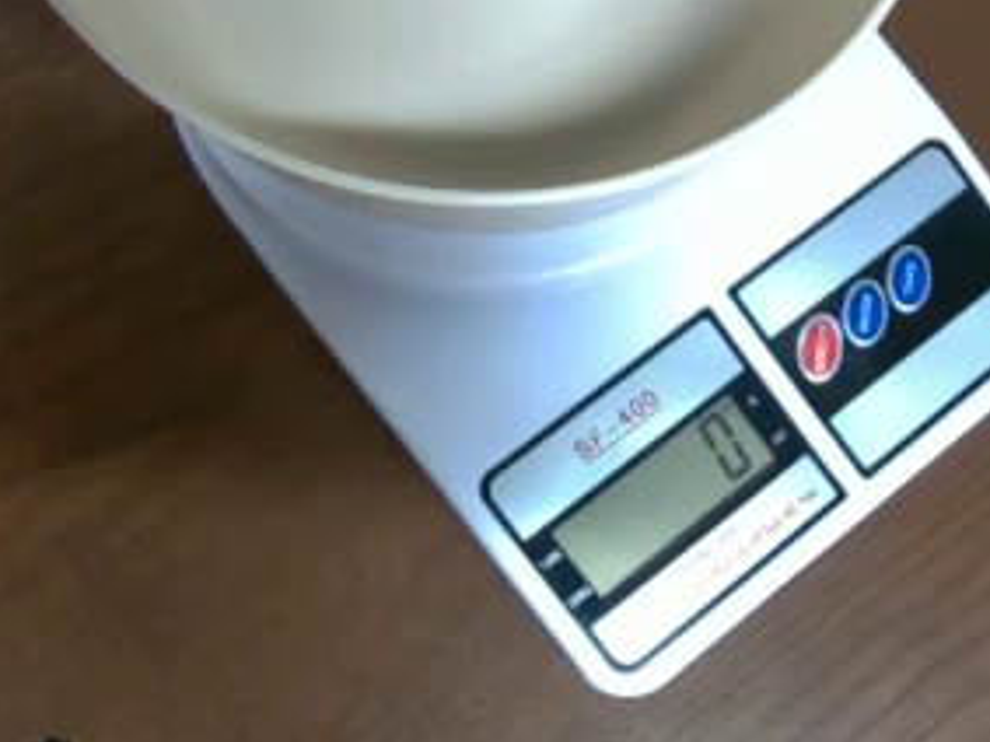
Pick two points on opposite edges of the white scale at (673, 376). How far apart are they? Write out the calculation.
True size ≈ 15.1 cm
Edge pixels: (393, 430), (886, 49)
Size in pixels = sqrt((886 - 393)^2 + (430 - 49)^2) = 623 px
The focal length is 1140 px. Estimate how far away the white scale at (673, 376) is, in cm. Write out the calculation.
Depth = focal length * true size / size in pixels = 1140 * 15.1 / 623 = 27.6 cm
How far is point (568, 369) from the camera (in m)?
0.26
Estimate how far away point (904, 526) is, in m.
0.28
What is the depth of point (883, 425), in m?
0.27
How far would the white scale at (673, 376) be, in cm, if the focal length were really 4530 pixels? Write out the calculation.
Depth = focal length * true size / size in pixels = 4530 * 15.1 / 623 = 109.8 cm
